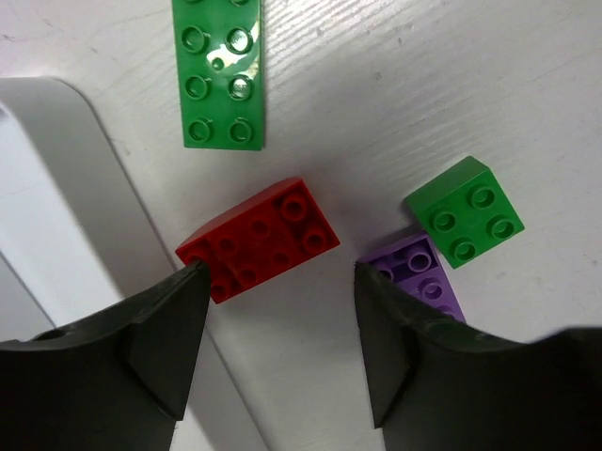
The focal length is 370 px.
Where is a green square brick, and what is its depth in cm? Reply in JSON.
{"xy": [463, 207], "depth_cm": 14.4}
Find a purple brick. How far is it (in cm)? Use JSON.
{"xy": [410, 262], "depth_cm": 15.5}
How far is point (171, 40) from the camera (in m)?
0.143
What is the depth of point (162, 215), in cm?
17.4
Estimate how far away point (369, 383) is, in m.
0.120
